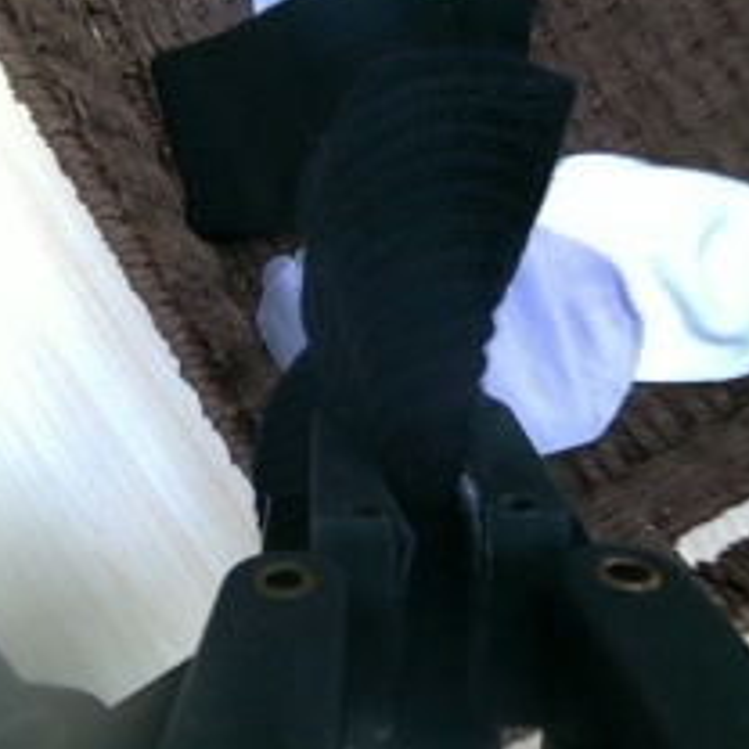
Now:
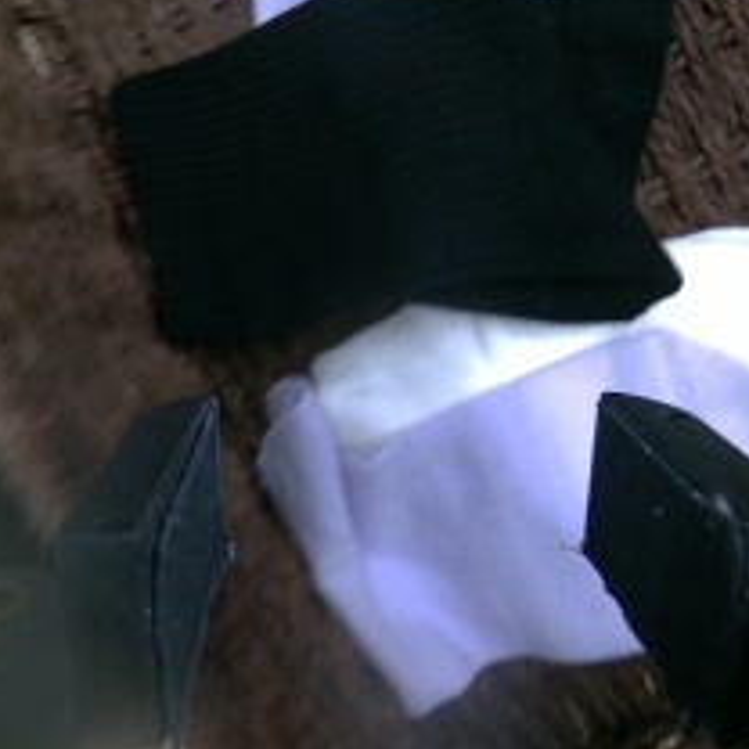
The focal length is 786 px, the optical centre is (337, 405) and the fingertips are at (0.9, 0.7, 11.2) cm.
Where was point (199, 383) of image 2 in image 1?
[214, 263]
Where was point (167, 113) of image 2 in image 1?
[190, 78]
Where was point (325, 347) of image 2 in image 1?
[303, 244]
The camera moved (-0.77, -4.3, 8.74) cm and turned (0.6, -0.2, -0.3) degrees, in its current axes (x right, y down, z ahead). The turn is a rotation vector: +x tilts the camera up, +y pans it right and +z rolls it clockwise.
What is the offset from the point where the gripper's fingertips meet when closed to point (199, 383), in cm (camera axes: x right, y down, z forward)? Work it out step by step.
Same point in image 1: (214, 263)
Lens distortion: small
With the camera's turn undone = (214, 263) rotated by (-0.6, 0.2, 0.3) degrees = (218, 271)
Parallax in y = 271 - 383 = -112 px
Pixels from centre = 271 - 405 = -134 px
Depth = (focal length · move down - pixels from centre · move ahead) / parallax = (786 · (-4.3) - (-134) · 8.74) / (-112) = (-3379.8 - (-1171.16)) / (-112) = -2208.64 / (-112) = 19.7 cm
Right of the camera = (x - centre x) · depth / focal length = (199 - 337) · 19.7 / 786 = -3.5 cm
Down from the camera = (y - centre y) · depth / focal length = (383 - 405) · 19.7 / 786 = -0.6 cm
Offset = (right, down, depth) - fingertips = (-3.5, -0.6, 19.7) - (0.9, 0.7, 11.2) = (-4.4, -1.3, 8.5) cm
Between the fingers? no
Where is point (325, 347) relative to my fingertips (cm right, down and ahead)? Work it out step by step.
Same point in image 1: (303, 244)
Lens distortion: small
With the camera's turn undone = (303, 244) rotated by (-0.6, 0.2, 0.3) degrees = (307, 252)
Parallax in y = 252 - 347 = -95 px
Pixels from centre = 252 - 405 = -153 px
Depth = (focal length · move down - pixels from centre · move ahead) / parallax = (786 · (-4.3) - (-153) · 8.74) / (-95) = (-3379.8 - (-1337.22)) / (-95) = -2042.58 / (-95) = 21.5 cm
Right of the camera = (x - centre x) · depth / focal length = (325 - 337) · 21.5 / 786 = -0.3 cm
Down from the camera = (y - centre y) · depth / focal length = (347 - 405) · 21.5 / 786 = -1.6 cm
Offset = (right, down, depth) - fingertips = (-0.3, -1.6, 21.5) - (0.9, 0.7, 11.2) = (-1.2, -2.3, 10.3) cm
Between the fingers? no
